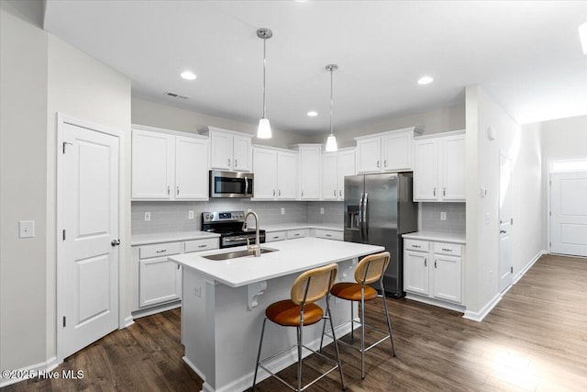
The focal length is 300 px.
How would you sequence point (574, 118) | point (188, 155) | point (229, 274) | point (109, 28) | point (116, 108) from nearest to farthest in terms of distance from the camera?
point (229, 274)
point (109, 28)
point (116, 108)
point (188, 155)
point (574, 118)

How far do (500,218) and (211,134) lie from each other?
4.32 metres

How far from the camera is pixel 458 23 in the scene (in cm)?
223

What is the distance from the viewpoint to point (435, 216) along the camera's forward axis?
4516 millimetres

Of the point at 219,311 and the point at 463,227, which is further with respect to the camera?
the point at 463,227

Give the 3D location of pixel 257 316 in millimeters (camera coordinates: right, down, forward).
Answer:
(-284, 942, 2332)

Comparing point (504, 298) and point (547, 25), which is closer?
point (547, 25)

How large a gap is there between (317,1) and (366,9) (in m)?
0.35

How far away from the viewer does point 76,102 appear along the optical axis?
106 inches

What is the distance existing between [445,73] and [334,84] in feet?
3.86

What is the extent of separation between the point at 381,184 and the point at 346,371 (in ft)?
8.60

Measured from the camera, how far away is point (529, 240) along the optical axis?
6070 millimetres

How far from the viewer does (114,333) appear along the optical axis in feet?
10.1

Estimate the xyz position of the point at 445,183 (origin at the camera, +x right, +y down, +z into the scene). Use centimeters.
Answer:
(206, -17, 404)

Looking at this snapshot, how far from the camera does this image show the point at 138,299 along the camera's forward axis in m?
3.44

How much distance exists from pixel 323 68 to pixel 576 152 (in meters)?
7.25

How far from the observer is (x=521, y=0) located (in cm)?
197

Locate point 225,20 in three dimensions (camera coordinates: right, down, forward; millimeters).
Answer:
(-509, -1306, 2217)

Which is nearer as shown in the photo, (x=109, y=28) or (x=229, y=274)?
(x=229, y=274)

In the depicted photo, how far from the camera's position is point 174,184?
13.1ft

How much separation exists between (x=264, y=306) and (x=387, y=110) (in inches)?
137

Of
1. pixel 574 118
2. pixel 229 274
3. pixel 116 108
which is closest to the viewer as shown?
pixel 229 274

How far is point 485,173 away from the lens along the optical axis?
3.71m
